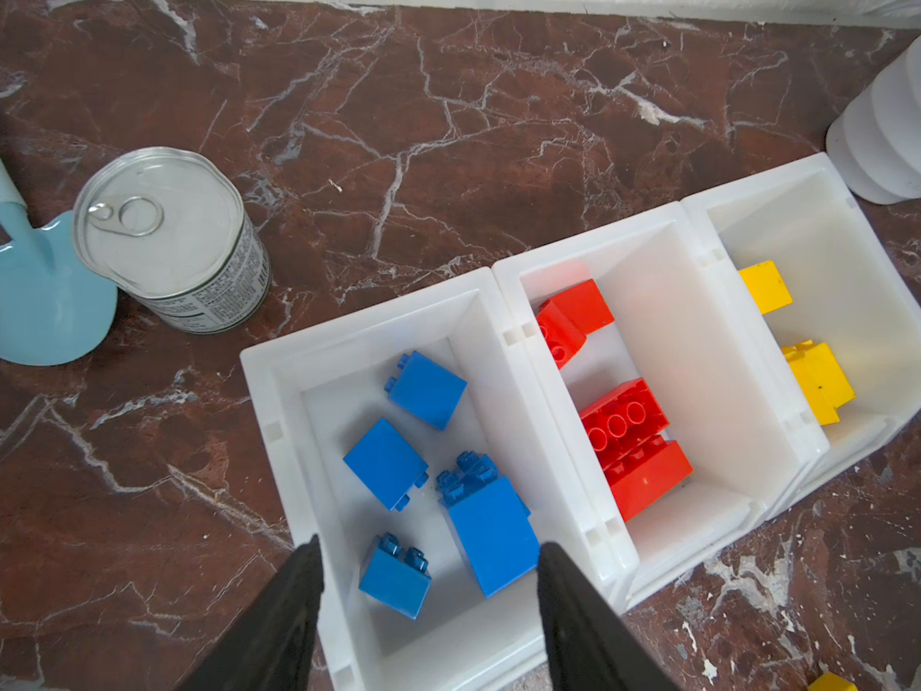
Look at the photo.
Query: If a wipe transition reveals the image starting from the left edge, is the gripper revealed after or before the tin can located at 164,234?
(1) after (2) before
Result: 1
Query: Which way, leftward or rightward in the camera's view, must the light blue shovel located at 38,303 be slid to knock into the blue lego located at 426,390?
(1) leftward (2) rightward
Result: 2
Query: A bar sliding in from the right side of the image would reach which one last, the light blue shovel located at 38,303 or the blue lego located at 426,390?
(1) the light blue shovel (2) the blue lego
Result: 1
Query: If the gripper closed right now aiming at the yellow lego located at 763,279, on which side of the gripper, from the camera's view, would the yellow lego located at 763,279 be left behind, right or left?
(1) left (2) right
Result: 2
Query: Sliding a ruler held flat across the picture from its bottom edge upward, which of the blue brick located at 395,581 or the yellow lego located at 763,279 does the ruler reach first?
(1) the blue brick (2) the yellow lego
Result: 1
